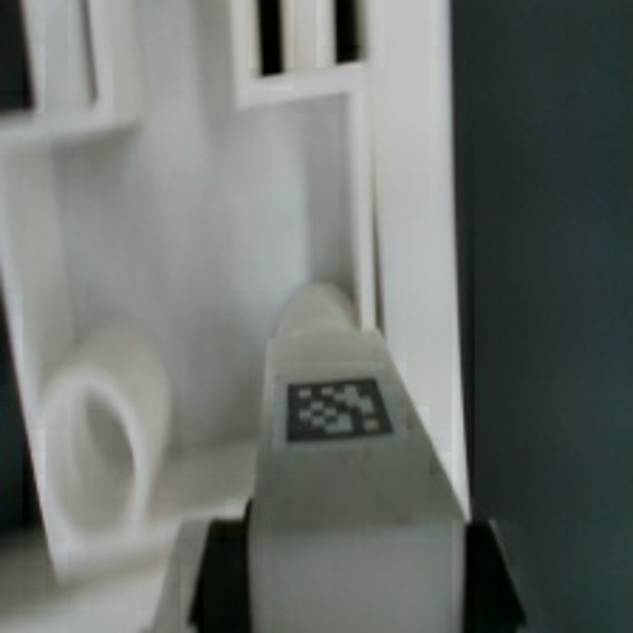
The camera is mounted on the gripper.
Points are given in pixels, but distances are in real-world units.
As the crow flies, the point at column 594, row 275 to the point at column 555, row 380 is 25 mm.
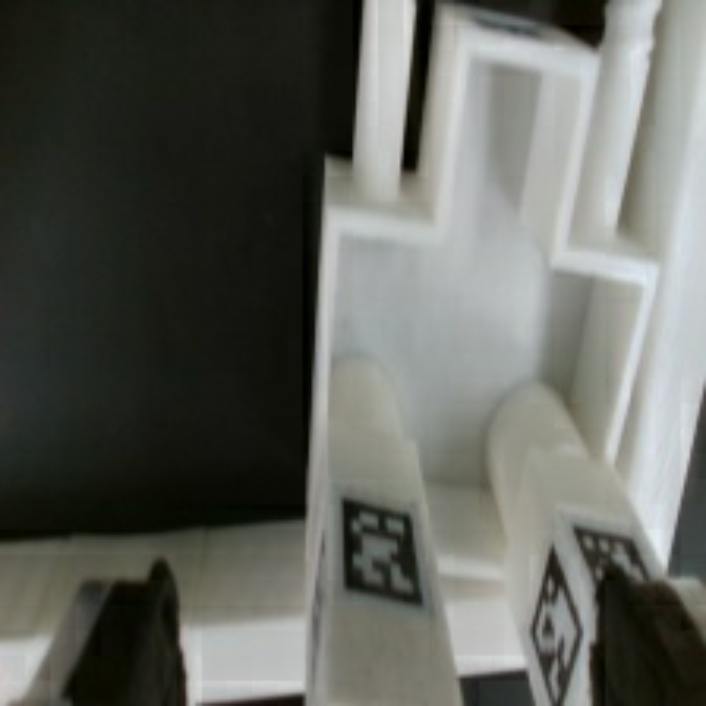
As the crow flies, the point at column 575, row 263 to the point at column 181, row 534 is 153 mm.
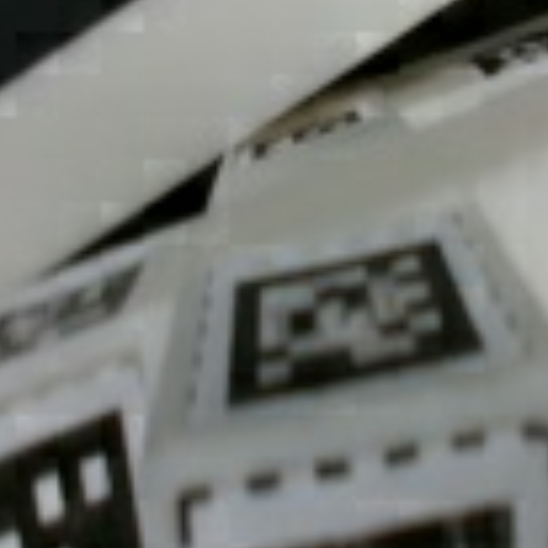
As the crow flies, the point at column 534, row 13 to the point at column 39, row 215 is 104 mm.
